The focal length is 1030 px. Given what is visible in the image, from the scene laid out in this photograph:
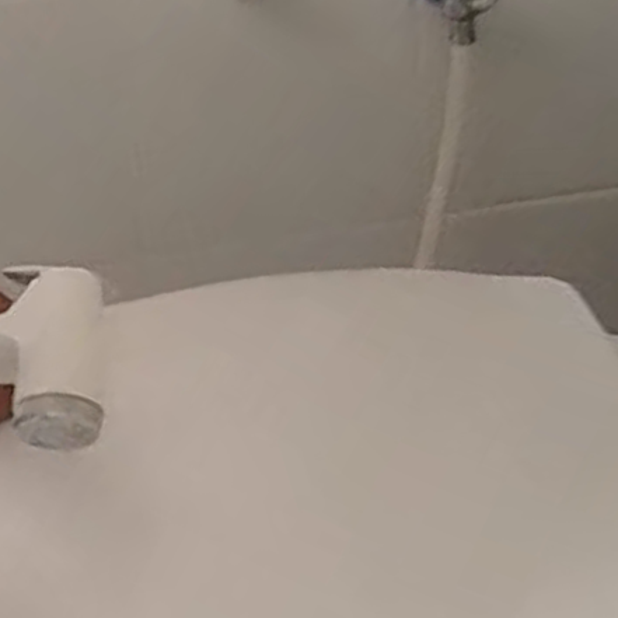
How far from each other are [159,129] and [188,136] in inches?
0.98

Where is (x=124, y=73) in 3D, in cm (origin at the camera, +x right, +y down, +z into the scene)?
(-13.6, -17.3, 74.2)

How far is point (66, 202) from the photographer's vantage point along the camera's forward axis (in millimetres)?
824

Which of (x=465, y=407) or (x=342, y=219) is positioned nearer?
(x=465, y=407)

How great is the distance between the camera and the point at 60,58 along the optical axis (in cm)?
75.1

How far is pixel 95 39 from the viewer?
73.1 centimetres

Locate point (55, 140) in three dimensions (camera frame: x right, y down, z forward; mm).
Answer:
(-200, -132, 797)

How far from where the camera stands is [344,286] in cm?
51.3

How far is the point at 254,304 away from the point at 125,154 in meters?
0.325

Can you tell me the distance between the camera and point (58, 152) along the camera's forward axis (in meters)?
0.802

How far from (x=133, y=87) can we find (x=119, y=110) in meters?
0.026

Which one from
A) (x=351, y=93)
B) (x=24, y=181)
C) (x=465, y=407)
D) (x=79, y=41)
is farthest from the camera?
(x=24, y=181)

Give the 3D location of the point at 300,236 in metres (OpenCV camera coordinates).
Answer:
(-0.006, -0.055, 0.773)

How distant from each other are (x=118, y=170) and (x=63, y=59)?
97 millimetres

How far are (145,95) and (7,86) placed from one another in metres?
0.121

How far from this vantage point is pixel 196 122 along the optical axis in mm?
743

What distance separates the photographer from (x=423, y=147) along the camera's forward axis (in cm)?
67.8

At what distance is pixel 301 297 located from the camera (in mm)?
507

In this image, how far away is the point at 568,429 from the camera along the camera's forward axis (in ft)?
1.375

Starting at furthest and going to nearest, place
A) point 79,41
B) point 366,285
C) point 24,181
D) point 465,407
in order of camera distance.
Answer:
1. point 24,181
2. point 79,41
3. point 366,285
4. point 465,407

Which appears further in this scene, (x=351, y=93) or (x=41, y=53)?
(x=41, y=53)

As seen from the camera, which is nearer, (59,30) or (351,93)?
(351,93)

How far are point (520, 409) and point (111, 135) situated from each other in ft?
1.480
